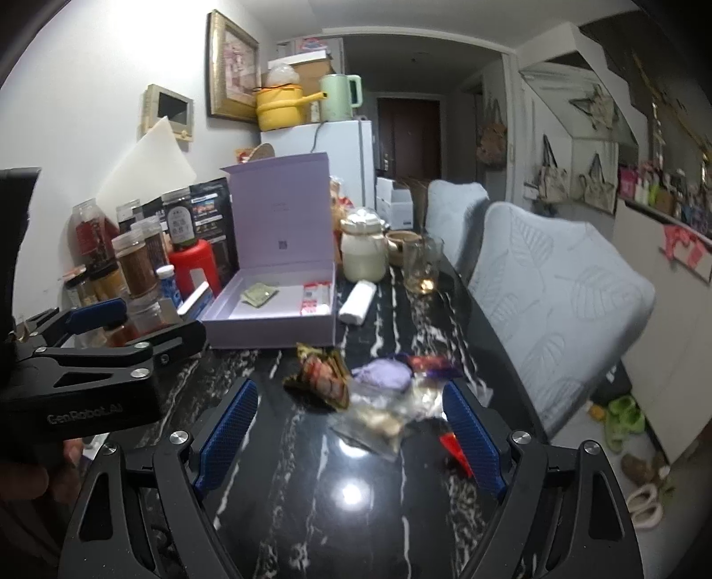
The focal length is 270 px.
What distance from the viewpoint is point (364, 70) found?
2.118 m

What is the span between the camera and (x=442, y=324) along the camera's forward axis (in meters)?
0.468

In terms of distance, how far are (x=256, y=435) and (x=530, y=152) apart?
2265 mm

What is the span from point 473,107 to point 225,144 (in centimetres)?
297.0

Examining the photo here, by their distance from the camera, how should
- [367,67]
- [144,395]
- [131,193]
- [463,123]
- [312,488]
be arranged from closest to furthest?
[144,395] < [312,488] < [131,193] < [367,67] < [463,123]

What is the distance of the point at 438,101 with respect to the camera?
2.986m

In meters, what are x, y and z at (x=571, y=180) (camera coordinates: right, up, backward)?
(1.810, 1.012, -1.522)

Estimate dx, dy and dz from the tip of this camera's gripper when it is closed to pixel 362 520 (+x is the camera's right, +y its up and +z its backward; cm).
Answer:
(1.0, -16.4, -6.7)

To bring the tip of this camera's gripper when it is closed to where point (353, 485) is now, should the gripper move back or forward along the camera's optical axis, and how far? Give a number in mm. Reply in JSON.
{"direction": "forward", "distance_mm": 102}

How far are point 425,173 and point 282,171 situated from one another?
369.0cm

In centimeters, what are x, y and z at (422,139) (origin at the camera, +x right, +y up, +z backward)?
(104.6, 236.8, -333.7)

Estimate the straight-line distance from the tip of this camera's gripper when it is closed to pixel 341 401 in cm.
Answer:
20.1

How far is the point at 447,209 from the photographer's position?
2.897 feet

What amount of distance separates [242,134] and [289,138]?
0.226 metres

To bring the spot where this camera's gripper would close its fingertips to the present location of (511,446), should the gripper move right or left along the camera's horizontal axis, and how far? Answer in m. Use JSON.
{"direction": "right", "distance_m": 0.052}

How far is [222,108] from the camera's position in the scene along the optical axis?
742 mm

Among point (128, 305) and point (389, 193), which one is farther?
point (389, 193)

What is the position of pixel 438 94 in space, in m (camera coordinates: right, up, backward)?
(1.258, 2.964, -2.904)

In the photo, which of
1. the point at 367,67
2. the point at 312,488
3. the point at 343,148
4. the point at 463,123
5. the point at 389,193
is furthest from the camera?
the point at 463,123

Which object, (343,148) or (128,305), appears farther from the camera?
(343,148)

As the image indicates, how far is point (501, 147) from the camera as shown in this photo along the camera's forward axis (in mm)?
1684

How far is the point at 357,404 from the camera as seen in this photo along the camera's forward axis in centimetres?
27.8

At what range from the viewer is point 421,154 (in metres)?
3.452

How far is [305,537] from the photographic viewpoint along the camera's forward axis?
0.180 m

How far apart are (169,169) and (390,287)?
671 mm

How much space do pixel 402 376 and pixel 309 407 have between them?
0.121 m

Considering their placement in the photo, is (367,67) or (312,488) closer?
(312,488)
